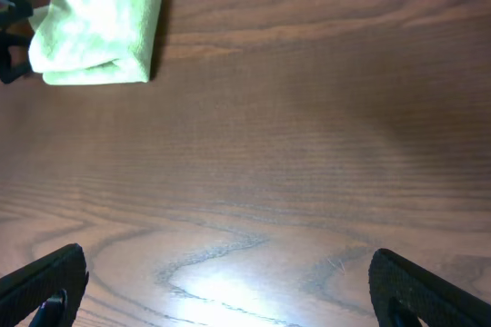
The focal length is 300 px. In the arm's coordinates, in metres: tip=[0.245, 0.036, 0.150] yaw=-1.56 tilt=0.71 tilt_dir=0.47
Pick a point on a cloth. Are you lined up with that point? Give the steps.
Cloth: at (92, 44)
Spot straight below the gripper: (296, 240)
Error right in the image ≈ -0.196 m
Error up in the image ≈ 0.197 m
Image right, in the arm's axes = (cos(yaw), sin(yaw)) = (cos(-1.56), sin(-1.56)) = (0.011, -1.000)
Image up, in the arm's axes = (-sin(yaw), cos(yaw)) = (1.000, 0.011)
Move = error right * image right + error up * image up = -0.196 * (0.011, -1.000) + 0.197 * (1.000, 0.011) = (0.195, 0.198) m
Goal = tip + move = (0.245, 0.036) + (0.195, 0.198) = (0.440, 0.234) m
Distance to move = sqrt(0.195^2 + 0.198^2) = 0.278 m
Lined up (within 0.02 m)? 0.278 >= 0.02, so no
